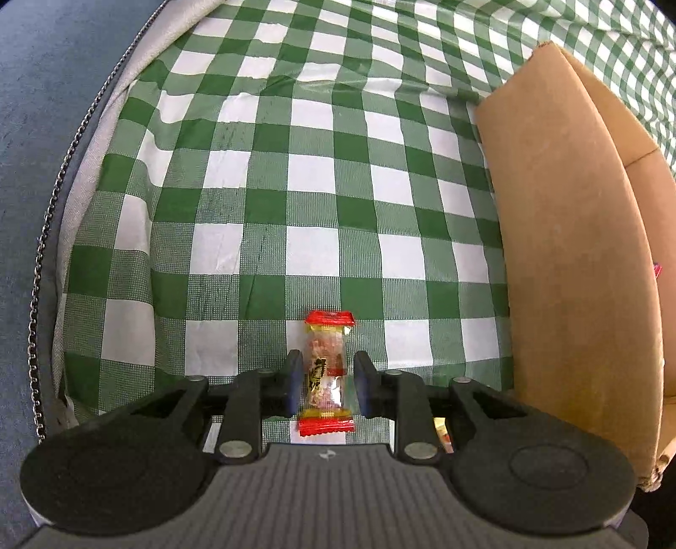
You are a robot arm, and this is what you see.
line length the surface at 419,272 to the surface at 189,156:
7.2 inches
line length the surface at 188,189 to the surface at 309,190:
3.3 inches
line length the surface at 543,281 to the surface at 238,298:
8.5 inches
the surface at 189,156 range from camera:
7.6 inches
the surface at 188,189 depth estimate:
7.4 inches
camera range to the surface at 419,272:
8.5 inches
